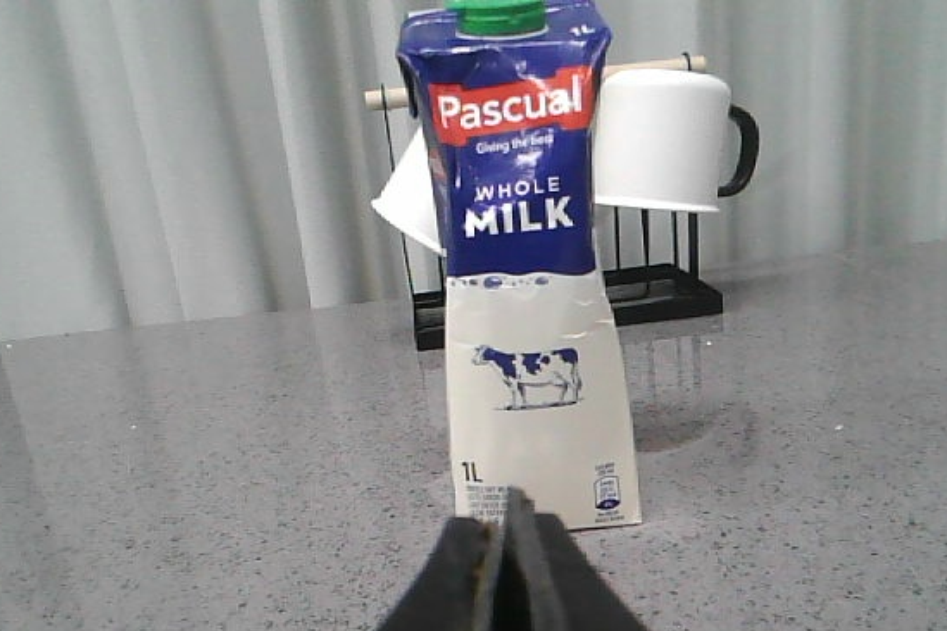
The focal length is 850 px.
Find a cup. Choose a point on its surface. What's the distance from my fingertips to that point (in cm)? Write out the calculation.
Where the fingertips would meet: pixel (496, 620), depth ≈ 11.6 cm
Cup: pixel (661, 116), depth ≈ 54.8 cm
Forward = object depth − fingertip depth = 54.8 − 11.6 = 43.2 cm
Right of the fingertips ≈ 10.4 cm
Down from the fingertips ≈ -20.2 cm
Total distance = √(forward² + right² + down²) = √(43.2² + 10.4² + (-20.2)²) = 48.8 cm
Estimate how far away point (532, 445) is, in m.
0.321
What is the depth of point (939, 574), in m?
0.292
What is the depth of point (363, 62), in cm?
73.2
